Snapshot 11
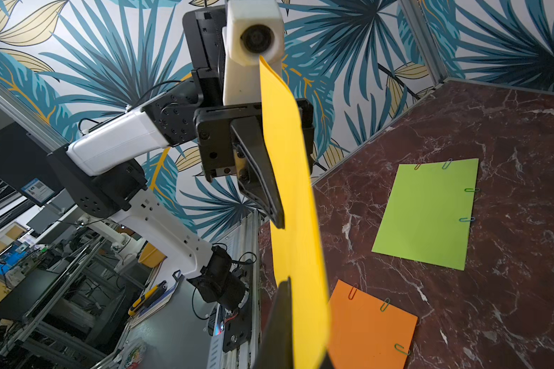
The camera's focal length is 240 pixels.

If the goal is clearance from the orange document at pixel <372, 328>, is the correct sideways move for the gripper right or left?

Left

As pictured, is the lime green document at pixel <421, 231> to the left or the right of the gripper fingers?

Right

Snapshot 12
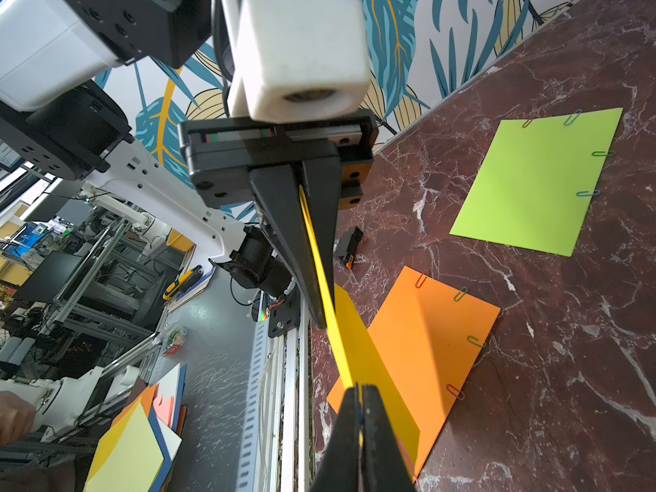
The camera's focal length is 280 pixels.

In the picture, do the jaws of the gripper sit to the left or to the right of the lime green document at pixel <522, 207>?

Left

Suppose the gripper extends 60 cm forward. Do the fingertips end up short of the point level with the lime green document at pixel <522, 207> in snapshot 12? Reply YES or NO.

NO

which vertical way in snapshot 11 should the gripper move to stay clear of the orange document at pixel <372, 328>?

Up

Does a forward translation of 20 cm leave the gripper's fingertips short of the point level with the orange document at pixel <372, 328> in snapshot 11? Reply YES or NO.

NO

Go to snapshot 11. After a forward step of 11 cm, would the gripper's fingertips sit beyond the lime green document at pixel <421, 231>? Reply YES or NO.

NO

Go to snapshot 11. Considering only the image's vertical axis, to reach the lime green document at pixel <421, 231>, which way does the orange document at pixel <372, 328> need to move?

Up

